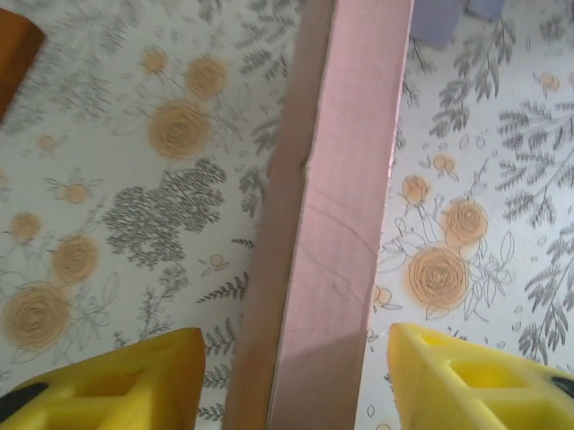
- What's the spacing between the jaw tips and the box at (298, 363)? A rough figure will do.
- About 15 mm.
